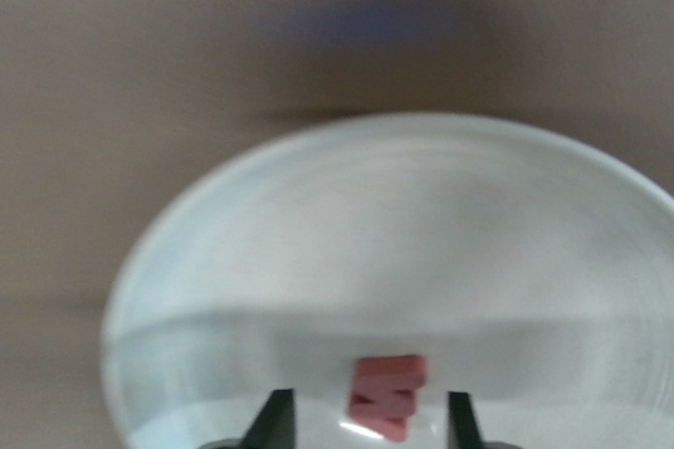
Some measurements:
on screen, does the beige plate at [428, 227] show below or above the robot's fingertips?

above

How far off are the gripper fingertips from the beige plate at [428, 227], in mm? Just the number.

69

